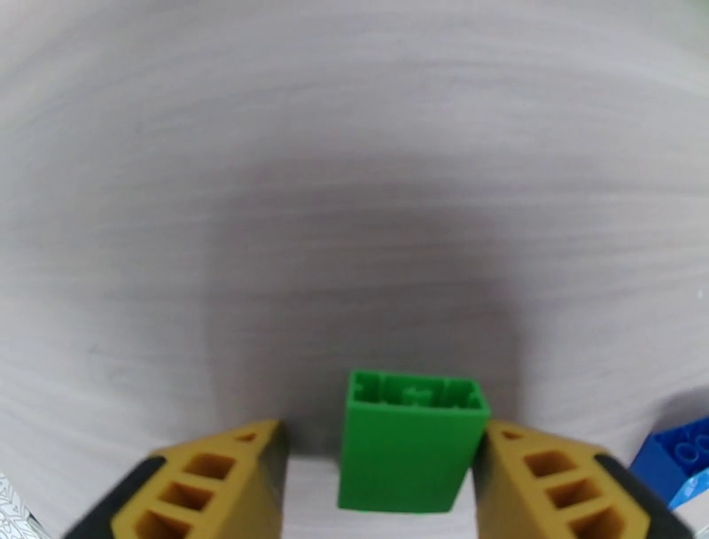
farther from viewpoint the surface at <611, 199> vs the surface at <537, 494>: the surface at <611, 199>
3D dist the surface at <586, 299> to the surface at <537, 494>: 5.1 cm
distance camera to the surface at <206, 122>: 7.3 cm
